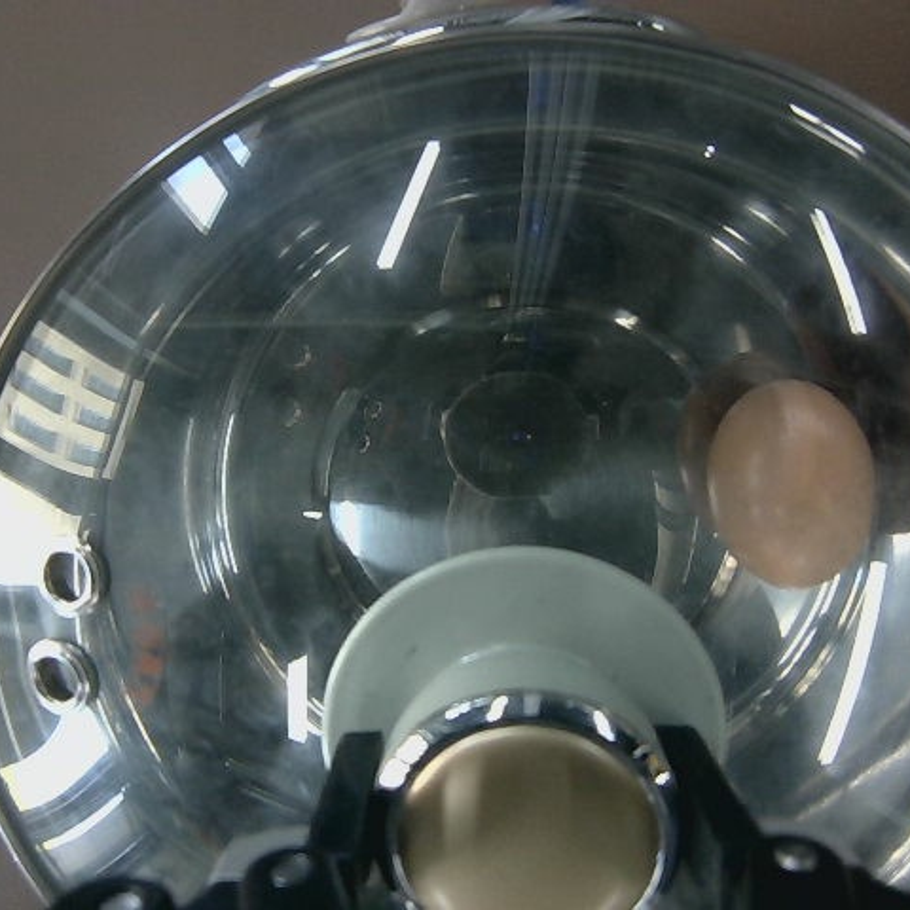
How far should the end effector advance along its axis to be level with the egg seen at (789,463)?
Ignoring sideways offset, the egg seen at (789,463) is ahead of the fingertips along the tool axis by 6.7 cm.
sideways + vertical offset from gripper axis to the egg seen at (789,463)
To line the gripper up with the egg seen at (789,463) in its own frame, it should move 7.4 cm to the right and 5.1 cm up.
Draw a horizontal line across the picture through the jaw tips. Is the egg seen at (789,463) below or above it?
The egg seen at (789,463) appears above the jaw tips in the picture.
